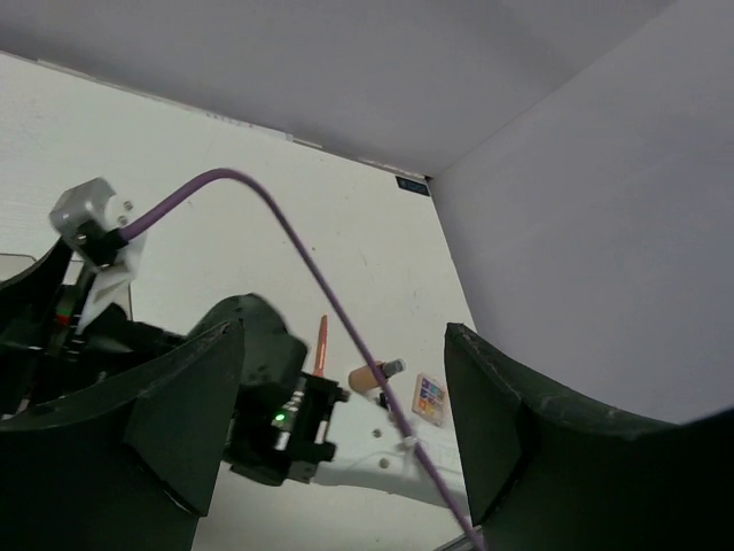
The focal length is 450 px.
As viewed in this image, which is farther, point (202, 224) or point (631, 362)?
point (631, 362)

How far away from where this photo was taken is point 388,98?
2.678 feet

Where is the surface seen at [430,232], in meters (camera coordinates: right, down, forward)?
(0.160, -0.105, 0.995)

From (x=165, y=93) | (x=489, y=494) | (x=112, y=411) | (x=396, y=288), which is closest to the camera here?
(x=112, y=411)

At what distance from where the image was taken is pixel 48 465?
0.057 metres

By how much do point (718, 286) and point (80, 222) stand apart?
2.788ft

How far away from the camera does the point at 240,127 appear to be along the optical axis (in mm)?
748

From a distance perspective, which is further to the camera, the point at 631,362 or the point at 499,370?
the point at 631,362

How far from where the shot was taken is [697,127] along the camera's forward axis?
726mm

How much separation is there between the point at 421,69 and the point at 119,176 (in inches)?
20.19

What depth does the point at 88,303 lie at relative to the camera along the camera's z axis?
25.6 centimetres

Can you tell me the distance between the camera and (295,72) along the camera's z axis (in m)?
0.710

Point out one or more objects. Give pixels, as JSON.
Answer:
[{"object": "purple cable", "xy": [224, 173]}]

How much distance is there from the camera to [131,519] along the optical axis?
0.257 ft

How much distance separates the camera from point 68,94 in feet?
1.882

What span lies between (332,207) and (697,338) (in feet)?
2.105

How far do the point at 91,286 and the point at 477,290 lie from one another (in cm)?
87.1

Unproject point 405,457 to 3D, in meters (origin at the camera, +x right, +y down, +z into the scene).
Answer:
(0.034, 0.130, 0.328)
